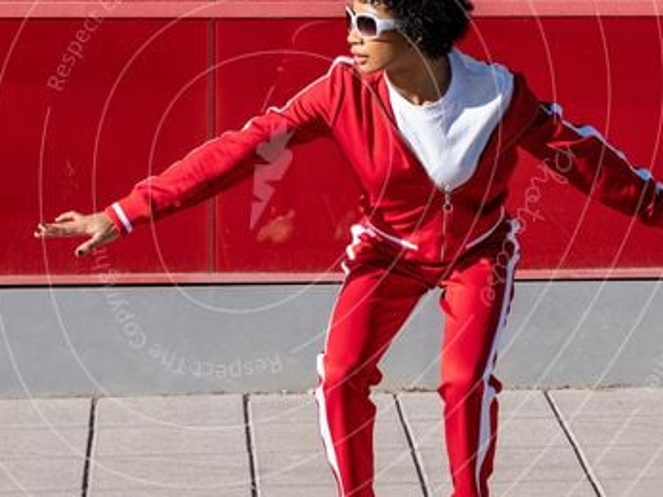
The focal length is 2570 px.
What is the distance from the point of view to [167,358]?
29.5ft

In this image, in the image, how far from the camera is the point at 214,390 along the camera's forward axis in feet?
29.6

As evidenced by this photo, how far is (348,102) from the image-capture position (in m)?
6.66

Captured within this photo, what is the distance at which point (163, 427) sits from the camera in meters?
8.65

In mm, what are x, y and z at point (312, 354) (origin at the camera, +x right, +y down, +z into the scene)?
(-67, 371, 8997)

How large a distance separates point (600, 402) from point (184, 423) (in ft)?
4.76

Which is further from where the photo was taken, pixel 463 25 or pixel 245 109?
pixel 245 109

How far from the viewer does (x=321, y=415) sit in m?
6.77

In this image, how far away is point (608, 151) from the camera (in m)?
6.66

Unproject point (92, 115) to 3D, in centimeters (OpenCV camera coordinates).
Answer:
(-83, -46, 889)

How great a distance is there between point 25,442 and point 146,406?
589mm

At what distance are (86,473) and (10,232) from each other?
124 centimetres

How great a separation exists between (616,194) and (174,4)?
2.61 m

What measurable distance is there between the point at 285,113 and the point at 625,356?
277cm

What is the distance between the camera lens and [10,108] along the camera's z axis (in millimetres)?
8878

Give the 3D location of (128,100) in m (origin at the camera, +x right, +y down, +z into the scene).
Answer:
(-0.70, -0.51, 8.90)

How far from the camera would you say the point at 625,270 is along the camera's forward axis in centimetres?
915

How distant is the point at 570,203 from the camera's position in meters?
9.15

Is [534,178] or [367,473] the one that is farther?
[534,178]

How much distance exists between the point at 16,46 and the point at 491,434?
2.84m
